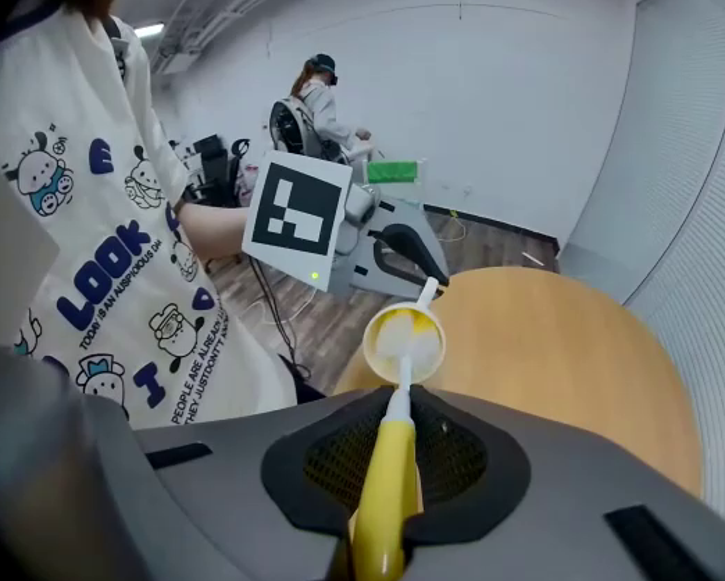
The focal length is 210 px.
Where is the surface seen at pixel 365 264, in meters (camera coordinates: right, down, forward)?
(0.003, -0.022, 0.182)

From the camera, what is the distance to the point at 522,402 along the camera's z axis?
0.291 m

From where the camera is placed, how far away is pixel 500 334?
0.393m

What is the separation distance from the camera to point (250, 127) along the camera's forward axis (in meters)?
2.418

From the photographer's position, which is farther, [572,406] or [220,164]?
[220,164]

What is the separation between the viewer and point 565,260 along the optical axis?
4.236 ft

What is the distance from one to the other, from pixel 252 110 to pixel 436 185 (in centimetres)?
269.1

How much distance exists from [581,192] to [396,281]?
7.068ft

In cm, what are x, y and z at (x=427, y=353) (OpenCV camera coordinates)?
(5.0, 5.1, 15.8)

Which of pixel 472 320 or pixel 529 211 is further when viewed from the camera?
pixel 529 211

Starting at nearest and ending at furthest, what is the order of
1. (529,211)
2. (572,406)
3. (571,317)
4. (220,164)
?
(572,406) < (571,317) < (529,211) < (220,164)

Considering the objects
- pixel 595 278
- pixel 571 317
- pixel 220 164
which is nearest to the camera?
pixel 571 317

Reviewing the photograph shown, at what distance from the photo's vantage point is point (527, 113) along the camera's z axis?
103.5 centimetres

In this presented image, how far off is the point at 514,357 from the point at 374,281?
0.372 metres

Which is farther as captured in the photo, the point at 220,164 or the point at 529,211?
the point at 220,164

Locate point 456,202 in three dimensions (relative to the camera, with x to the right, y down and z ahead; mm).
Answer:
(986, -960, 2001)

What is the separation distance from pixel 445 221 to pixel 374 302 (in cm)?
125.7

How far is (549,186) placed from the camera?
1.279 m

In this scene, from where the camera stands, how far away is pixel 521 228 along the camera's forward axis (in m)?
1.731

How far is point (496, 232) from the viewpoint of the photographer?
1.829 meters

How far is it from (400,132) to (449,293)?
2097mm

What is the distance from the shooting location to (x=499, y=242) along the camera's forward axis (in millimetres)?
1723

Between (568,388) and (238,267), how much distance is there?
2481 mm
